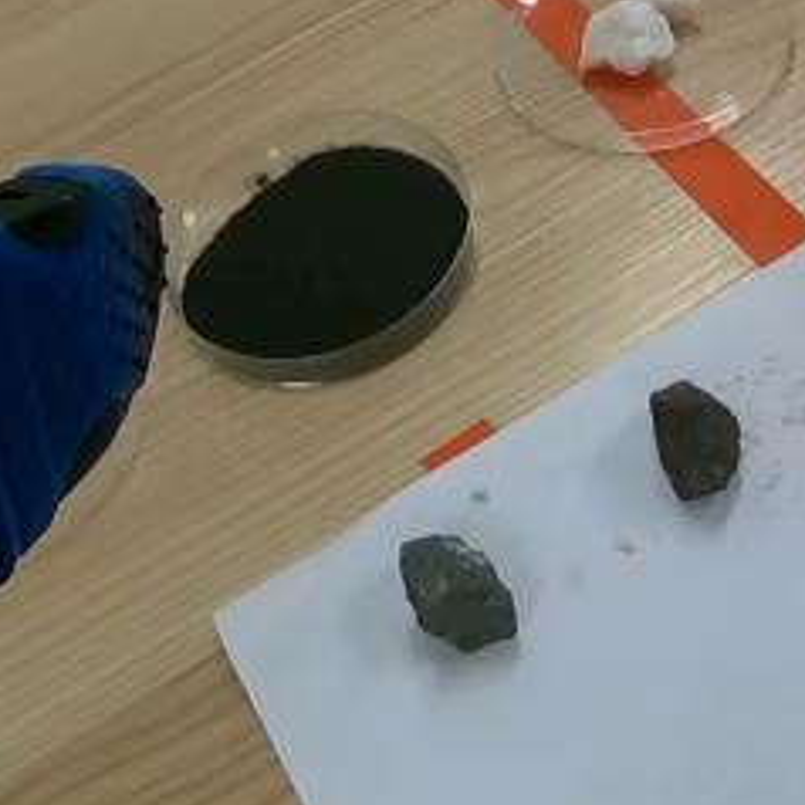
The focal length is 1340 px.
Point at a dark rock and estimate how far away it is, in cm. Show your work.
Pixel: (458, 596)
Endpoints: (437, 534), (478, 649)
Size in pixels = √((478 − 437)² + (649 − 534)²) = 122 px
Physical size ≈ 2.6 cm
Depth = focal length × physical size ÷ size in pixels = 1340 × 2.6 ÷ 122 = 28.6 cm
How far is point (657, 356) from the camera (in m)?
0.338
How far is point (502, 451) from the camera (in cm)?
32.6
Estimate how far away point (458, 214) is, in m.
0.371
